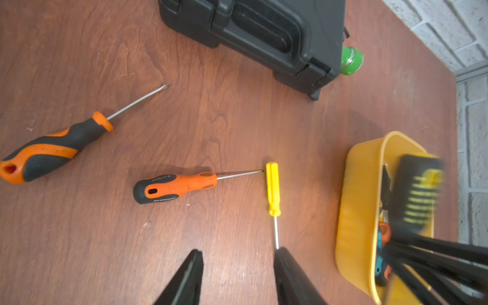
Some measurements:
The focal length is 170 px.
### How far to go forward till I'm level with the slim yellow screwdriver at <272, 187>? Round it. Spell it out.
thirteen centimetres

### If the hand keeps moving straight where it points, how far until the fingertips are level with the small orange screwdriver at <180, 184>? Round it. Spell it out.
eight centimetres

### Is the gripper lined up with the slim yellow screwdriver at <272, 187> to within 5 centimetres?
no

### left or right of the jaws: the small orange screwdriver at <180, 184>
left

